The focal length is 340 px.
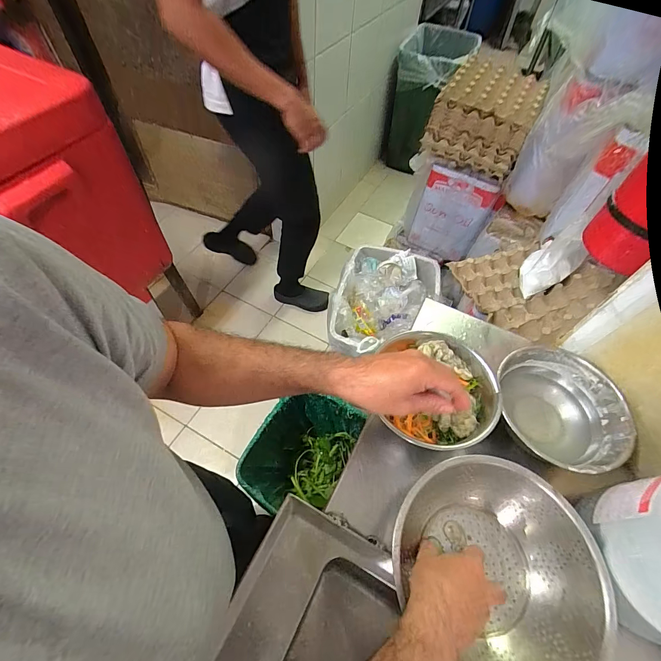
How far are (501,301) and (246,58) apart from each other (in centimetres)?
75.5

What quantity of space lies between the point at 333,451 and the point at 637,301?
2.608ft

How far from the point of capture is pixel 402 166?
91.66 inches

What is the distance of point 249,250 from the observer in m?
1.656

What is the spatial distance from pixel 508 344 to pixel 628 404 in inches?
6.75

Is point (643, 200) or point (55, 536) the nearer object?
point (55, 536)

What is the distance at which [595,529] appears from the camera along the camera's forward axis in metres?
0.371

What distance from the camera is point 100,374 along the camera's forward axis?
190mm

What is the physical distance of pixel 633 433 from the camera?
428mm

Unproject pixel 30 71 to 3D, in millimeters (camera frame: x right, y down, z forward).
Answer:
(-602, -519, 688)

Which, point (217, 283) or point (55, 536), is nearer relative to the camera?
point (55, 536)

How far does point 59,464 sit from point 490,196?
122.9 centimetres

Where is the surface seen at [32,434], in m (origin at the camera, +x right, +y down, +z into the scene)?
(-0.137, 0.048, 0.157)

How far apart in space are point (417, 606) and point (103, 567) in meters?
0.247

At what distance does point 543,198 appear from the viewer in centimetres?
95.4

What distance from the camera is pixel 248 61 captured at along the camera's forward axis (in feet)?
2.402

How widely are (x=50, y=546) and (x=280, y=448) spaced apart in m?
0.820

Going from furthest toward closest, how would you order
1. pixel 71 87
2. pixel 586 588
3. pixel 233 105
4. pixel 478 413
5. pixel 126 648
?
1. pixel 233 105
2. pixel 71 87
3. pixel 478 413
4. pixel 586 588
5. pixel 126 648

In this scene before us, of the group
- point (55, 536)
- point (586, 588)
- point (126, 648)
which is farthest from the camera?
point (586, 588)

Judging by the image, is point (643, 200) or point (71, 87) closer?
point (643, 200)

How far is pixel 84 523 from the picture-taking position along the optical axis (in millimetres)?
171

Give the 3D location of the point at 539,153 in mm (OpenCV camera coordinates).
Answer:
(547, -463, 897)

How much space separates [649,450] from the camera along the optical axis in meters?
0.451
